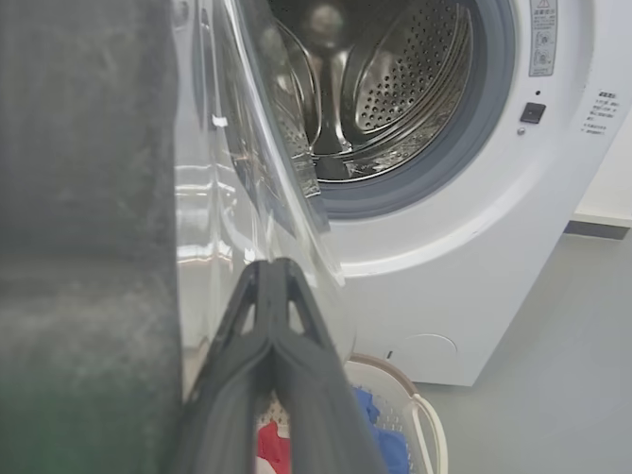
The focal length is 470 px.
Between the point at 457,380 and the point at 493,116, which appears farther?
the point at 457,380

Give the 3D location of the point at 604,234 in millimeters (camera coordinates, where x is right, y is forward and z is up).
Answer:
(814, 1340, 6)

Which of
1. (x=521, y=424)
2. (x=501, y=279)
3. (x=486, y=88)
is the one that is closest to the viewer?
(x=486, y=88)

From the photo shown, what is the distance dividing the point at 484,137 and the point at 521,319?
1.878 ft

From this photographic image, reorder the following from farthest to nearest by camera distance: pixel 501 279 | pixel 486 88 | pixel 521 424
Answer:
pixel 521 424, pixel 501 279, pixel 486 88

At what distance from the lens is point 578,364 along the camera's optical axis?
899 mm

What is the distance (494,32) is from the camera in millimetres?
473

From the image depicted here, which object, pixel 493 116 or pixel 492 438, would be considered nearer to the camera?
pixel 493 116

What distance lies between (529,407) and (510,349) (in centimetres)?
13.1

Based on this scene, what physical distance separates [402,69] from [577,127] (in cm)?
37.2

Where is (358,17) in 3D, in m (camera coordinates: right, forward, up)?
(0.071, 0.798, 0.376)

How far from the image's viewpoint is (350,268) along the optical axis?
624 millimetres

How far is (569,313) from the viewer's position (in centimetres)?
102.9

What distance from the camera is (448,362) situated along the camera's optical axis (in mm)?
735

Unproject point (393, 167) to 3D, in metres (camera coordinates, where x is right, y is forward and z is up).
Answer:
(0.096, 0.593, 0.088)

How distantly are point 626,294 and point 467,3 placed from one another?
0.95 meters

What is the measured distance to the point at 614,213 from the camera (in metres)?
1.30

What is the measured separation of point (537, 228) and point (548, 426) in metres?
0.38

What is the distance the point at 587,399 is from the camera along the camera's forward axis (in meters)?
0.83

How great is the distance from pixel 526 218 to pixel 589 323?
0.57 metres

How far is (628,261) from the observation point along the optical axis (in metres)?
1.25

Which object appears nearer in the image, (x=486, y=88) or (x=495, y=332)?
(x=486, y=88)

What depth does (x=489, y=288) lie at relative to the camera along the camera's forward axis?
64.8 centimetres
